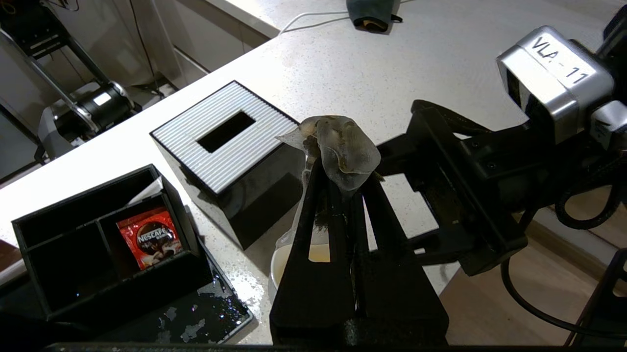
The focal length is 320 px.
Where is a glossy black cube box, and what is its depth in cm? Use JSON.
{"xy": [236, 167], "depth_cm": 34.9}
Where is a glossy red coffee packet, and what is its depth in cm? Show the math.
Location: (147, 230)
Edge pixels: (128, 246), (173, 225)
Size in the image = sqrt((173 - 128)^2 + (246 - 225)^2) = 50 px
Actual size: about 6.1 cm
Distance = focal length * actual size / size in the image = 320 * 6.1 / 50 = 39.0 cm
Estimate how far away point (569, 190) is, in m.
0.200
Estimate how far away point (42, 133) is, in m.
1.300
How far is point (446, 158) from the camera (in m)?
0.197
